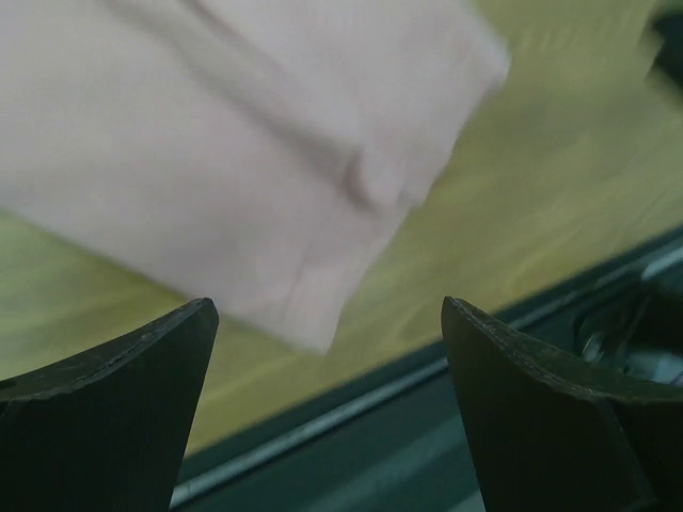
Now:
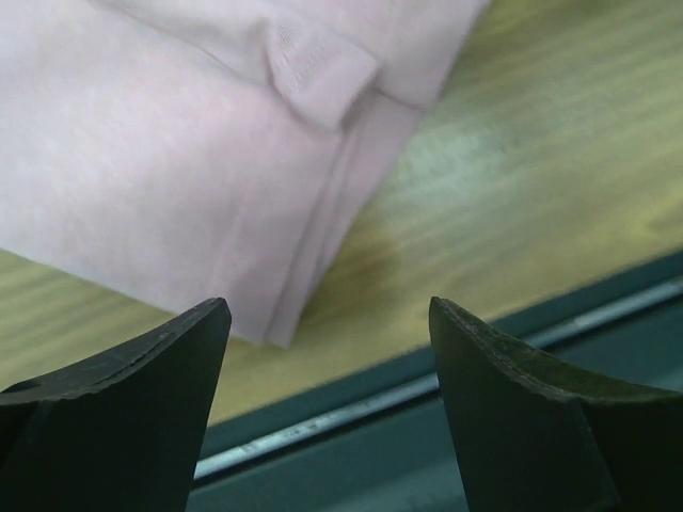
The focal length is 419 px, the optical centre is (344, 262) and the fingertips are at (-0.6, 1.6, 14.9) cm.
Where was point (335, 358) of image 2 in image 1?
[342, 366]
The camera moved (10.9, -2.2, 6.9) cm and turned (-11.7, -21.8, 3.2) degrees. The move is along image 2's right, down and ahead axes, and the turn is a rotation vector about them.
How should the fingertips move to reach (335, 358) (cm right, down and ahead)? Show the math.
In image 1: (342, 366)
Lens distortion: small
Corrected for the turn = (342, 366) rotated by (11.7, 21.8, -3.2) degrees = (511, 277)
Shift in x = 511 - 335 = 176 px
Pixels from centre = 511 - 344 = 167 px
Depth = (focal length * move right - pixels from centre * move ahead) / shift = (419 * 10.9 - 167 * 6.9) / 176 = (4567.1 - 1152.3) / 176 = 3414.8 / 176 = 19.4 cm
Right of the camera = (x - centre x) * depth / focal length = (335 - 344) * 19.4 / 419 = -0.4 cm
Down from the camera = (y - centre y) * depth / focal length = (358 - 262) * 19.4 / 419 = 4.4 cm
From the fingertips = (right, down, depth) - fingertips = (-0.4, 4.4, 19.4) - (-0.6, 1.6, 14.9) = (0.2, 2.8, 4.5) cm
Between the fingers? no
